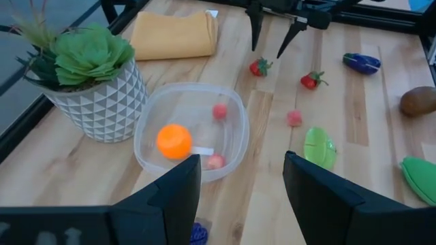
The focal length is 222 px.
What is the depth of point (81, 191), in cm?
33.5
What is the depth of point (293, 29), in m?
0.409
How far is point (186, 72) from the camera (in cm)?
47.5
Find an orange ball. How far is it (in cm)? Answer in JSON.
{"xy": [173, 141], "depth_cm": 32.7}
